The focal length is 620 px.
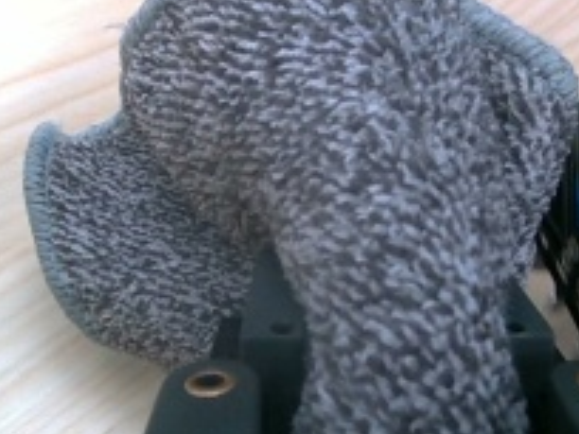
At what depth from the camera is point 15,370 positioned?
150 mm

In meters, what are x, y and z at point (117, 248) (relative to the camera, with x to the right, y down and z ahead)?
(-0.034, 0.006, 0.123)

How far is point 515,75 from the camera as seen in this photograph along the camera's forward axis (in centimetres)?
9.9

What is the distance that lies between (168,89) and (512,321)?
2.38 inches

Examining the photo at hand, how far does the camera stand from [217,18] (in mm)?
93

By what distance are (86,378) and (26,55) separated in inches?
4.42

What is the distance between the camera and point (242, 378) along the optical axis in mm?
73

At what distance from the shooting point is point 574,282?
132 mm

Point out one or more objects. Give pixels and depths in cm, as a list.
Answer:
- cloth [378, 191]: 7.9 cm

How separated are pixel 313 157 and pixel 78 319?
0.223 ft

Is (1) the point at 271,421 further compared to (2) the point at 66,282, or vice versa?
(2) the point at 66,282

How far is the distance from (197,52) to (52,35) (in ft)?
0.467

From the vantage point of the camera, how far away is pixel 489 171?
8.8 centimetres

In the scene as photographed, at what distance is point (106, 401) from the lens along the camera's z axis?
15.2 cm

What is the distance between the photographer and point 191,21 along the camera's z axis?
3.70 inches

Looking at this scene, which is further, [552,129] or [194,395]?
[552,129]

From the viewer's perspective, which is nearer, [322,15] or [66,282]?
[322,15]

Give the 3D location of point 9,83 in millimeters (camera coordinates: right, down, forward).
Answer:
(-87, -42, 198)
